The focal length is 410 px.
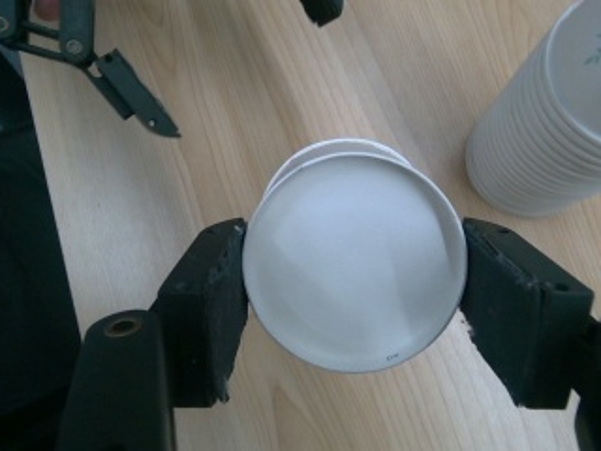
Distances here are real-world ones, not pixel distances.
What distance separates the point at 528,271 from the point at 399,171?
0.106 feet

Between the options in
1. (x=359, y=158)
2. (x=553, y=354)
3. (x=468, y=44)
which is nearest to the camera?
(x=553, y=354)

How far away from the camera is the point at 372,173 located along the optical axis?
8.9 cm

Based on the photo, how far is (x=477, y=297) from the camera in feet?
0.285

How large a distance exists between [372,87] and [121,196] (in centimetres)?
17.6

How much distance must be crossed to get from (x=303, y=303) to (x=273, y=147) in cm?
18.3

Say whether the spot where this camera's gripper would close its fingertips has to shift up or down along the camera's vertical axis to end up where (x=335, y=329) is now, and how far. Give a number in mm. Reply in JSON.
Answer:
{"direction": "down", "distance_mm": 17}

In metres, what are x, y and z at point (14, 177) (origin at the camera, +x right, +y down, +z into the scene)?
(-0.231, -0.039, 0.337)

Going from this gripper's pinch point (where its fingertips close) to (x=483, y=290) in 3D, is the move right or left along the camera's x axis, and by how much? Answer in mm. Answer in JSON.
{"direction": "right", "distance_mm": 25}

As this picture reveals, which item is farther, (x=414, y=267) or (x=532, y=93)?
(x=532, y=93)

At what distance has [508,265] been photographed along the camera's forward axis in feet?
0.251

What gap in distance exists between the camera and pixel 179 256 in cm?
25.1

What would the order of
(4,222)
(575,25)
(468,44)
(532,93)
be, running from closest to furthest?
(575,25), (532,93), (468,44), (4,222)

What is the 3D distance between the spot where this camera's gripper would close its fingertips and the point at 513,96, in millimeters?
127

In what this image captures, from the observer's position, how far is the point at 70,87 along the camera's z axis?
28.3 centimetres

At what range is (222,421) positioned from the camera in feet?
0.752

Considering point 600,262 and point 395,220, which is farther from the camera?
point 600,262

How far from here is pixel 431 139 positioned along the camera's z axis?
0.831ft

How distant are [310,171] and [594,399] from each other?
0.064 metres

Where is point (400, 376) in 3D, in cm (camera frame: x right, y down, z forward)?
(5.6, 8.5, 22.6)

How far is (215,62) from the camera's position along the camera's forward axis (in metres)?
0.278

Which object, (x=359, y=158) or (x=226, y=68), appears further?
(x=226, y=68)

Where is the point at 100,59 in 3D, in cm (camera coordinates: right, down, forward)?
(-7.5, -6.2, 15.5)

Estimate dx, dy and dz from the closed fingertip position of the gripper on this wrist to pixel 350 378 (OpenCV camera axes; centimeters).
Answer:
(1.5, 8.0, 11.6)

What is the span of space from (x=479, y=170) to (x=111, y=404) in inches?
8.82

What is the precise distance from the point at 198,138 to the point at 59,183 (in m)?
0.095

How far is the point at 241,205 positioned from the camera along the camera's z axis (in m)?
0.255
